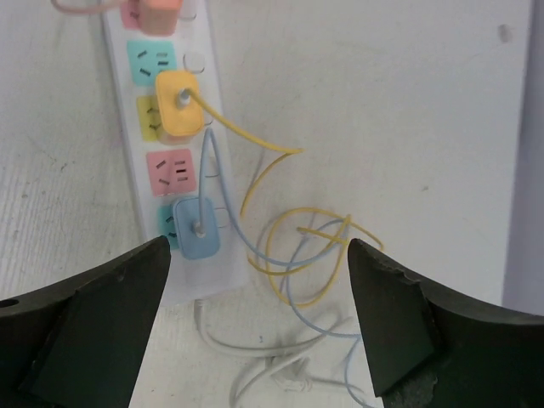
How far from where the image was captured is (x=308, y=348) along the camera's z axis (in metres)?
0.34

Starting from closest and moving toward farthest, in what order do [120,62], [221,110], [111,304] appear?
[111,304] → [120,62] → [221,110]

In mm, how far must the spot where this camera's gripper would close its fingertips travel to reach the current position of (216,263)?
134

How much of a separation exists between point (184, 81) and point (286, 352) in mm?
262

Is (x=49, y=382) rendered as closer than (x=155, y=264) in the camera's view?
Yes

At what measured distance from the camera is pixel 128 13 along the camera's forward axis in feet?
0.79

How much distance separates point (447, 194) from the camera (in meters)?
0.42

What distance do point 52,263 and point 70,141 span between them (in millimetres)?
94

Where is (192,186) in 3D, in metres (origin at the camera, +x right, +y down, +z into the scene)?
(-0.063, -0.018, 0.263)

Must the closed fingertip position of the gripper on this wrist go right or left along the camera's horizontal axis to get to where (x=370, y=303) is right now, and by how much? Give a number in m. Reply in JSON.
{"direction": "right", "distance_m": 0.041}

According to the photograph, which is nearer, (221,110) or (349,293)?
(221,110)

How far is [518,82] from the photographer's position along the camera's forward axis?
47.1 cm

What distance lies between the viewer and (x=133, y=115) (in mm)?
245

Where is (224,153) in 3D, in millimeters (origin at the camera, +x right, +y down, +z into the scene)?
(-42, -49, 294)

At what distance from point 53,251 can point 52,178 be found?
55 mm

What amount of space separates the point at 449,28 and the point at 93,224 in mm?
463

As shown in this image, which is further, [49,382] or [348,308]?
[348,308]

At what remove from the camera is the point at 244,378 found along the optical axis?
1.025 feet

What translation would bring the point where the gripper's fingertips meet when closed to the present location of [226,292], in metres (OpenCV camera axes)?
(-0.036, 0.060, 0.155)

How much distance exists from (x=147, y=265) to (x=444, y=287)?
10.0 cm

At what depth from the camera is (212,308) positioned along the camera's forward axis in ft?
0.98

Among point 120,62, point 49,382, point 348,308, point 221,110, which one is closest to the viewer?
point 49,382

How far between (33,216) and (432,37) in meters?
0.46

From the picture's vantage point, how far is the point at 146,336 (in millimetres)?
126

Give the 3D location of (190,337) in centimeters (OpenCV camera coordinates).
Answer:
(-7.2, 11.4, 29.2)

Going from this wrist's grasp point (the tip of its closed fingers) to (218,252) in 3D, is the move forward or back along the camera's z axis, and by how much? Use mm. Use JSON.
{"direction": "forward", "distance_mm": 117}

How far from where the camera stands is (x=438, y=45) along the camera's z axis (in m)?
0.41
